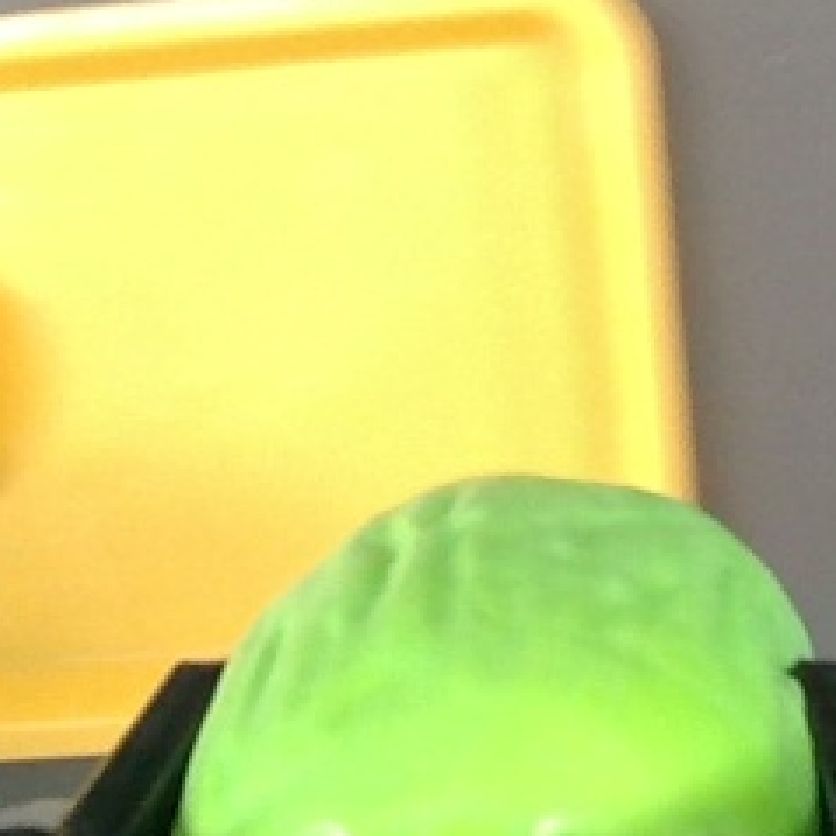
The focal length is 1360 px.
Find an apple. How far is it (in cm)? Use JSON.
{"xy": [487, 781], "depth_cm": 11.2}
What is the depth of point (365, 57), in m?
0.475
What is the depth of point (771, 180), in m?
0.477
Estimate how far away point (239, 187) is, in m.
0.483
